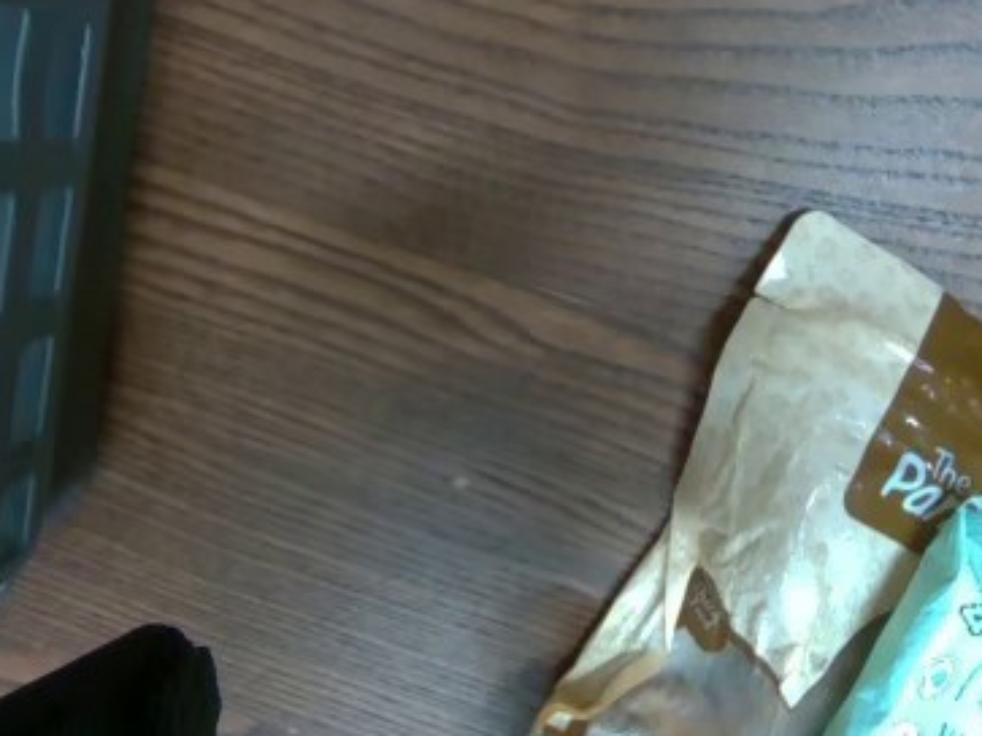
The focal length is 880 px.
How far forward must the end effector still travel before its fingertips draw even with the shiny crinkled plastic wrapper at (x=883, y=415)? approx. 12.2 centimeters
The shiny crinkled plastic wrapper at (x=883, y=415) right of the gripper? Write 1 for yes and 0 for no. 1
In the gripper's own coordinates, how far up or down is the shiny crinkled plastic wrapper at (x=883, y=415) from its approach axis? 3.5 centimeters down
